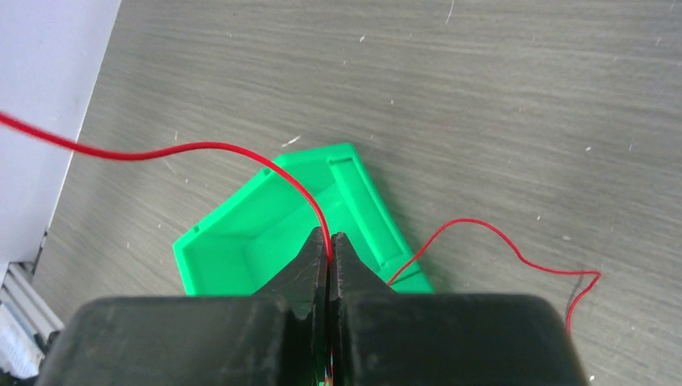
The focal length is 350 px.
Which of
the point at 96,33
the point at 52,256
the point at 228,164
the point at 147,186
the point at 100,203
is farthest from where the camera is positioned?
the point at 96,33

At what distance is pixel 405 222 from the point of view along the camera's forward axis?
0.973 feet

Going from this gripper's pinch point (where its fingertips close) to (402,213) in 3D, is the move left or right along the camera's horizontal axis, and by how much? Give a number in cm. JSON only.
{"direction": "right", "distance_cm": 5.9}

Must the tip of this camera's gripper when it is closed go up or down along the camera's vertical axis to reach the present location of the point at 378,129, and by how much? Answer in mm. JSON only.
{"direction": "up", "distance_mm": 81}

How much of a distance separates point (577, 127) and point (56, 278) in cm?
71.9

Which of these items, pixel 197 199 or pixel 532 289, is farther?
pixel 197 199

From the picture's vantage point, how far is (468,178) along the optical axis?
0.908ft

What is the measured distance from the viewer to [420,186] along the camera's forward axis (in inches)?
11.58

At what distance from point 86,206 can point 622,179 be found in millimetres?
660

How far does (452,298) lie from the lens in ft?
0.115

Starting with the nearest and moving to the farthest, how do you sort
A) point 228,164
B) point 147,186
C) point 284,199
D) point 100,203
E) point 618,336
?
point 618,336, point 284,199, point 228,164, point 147,186, point 100,203

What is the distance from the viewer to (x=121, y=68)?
0.539 m

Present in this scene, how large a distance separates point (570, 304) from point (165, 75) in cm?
52.9

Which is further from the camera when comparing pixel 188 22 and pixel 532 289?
pixel 188 22

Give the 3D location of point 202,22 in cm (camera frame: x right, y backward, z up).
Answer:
(-17.9, -45.9, 23.3)

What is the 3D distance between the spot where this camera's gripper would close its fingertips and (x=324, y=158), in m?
0.143

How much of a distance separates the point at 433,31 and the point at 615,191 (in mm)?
190

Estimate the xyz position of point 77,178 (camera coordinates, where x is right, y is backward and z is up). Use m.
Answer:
(-0.423, -0.561, 0.031)

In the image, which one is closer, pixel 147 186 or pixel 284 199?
pixel 284 199

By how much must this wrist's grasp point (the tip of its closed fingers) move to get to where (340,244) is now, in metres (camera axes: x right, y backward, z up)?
(0.004, 0.025, 0.001)

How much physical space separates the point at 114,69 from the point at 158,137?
18.2 cm

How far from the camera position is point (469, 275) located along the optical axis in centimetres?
26.8

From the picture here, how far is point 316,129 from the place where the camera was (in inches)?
13.83

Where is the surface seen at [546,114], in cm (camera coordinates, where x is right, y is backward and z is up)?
(15.6, -25.6, 6.1)

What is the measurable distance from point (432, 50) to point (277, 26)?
7.37 inches

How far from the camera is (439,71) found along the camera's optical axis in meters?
0.298

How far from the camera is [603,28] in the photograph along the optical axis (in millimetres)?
245
